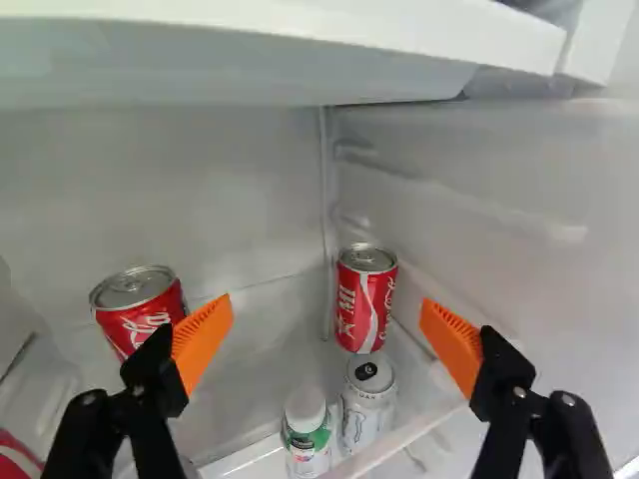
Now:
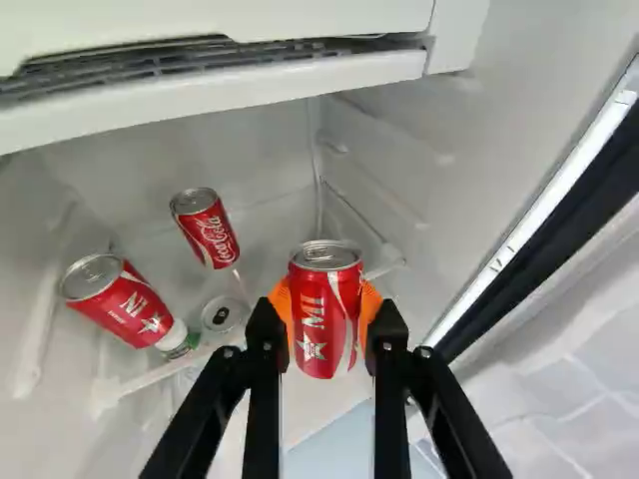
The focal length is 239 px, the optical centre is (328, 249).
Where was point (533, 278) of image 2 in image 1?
out of view
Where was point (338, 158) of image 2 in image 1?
[360, 232]
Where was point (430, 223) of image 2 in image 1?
[529, 340]
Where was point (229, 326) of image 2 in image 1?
out of view
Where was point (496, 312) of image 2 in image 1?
out of view
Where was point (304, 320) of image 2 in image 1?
moved
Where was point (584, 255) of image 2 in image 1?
out of view
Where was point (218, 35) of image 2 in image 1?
out of view
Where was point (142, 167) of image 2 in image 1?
[99, 235]
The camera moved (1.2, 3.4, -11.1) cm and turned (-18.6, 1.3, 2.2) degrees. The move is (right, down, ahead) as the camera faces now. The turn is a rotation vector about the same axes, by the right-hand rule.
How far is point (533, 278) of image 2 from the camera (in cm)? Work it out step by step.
In image 1: out of view, so can't triangulate
Depth: about 21.2 cm
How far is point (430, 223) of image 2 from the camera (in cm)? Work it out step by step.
In image 1: (529, 340)
Lens distortion: small
Without the rotation = (529, 340) rotated by (18.6, -1.3, -2.2) degrees = (510, 251)
Parallax in x = 510 - 430 = 80 px
Pixels from centre = 510 - 328 = 182 px
Depth = (focal length * move right - pixels from centre * move ahead) / parallax = (239 * 1.2 - 182 * (-11.1)) / 80 = (286.8 - (-2020.2)) / 80 = 2307 / 80 = 28.8 cm
